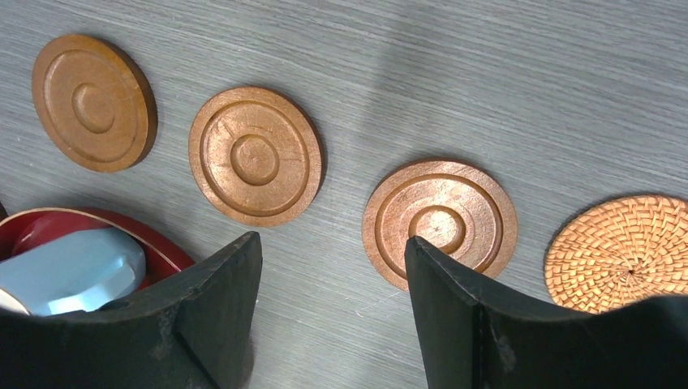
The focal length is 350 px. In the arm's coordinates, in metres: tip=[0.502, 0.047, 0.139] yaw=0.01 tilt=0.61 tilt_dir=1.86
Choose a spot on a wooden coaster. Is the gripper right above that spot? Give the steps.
Wooden coaster: pixel (94, 101)
Where the gripper would land: (366, 177)
Error right in the picture ≈ -0.224 m
Error up in the picture ≈ 0.054 m
Picture right, in the arm's axes = (cos(yaw), sin(yaw)) = (cos(0.01), sin(0.01)) = (1.000, 0.010)
Picture up, in the arm's axes = (-sin(yaw), cos(yaw)) = (-0.010, 1.000)
Move = error right × picture right + error up × picture up = -0.224 × (1.000, 0.010) + 0.054 × (-0.010, 1.000) = (-0.225, 0.052) m
Goal = tip + move = (0.502, 0.047) + (-0.225, 0.052) = (0.277, 0.099) m
Distance to move = √((-0.225)² + 0.052²) = 0.231 m
Lined up (within 0.02 m)? 0.231 ≥ 0.02, so no
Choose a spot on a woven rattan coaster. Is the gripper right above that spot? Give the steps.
Woven rattan coaster: pixel (617, 254)
Where the gripper would land: (366, 177)
Error right in the picture ≈ 0.176 m
Error up in the picture ≈ -0.045 m
Picture right, in the arm's axes = (cos(yaw), sin(yaw)) = (cos(0.01), sin(0.01)) = (1.000, 0.010)
Picture up, in the arm's axes = (-sin(yaw), cos(yaw)) = (-0.010, 1.000)
Move = error right × picture right + error up × picture up = 0.176 × (1.000, 0.010) + (-0.045) × (-0.010, 1.000) = (0.176, -0.043) m
Goal = tip + move = (0.502, 0.047) + (0.176, -0.043) = (0.678, 0.004) m
Distance to move = √(0.176² + (-0.043)²) = 0.181 m
Lined up (within 0.02 m)? 0.181 ≥ 0.02, so no
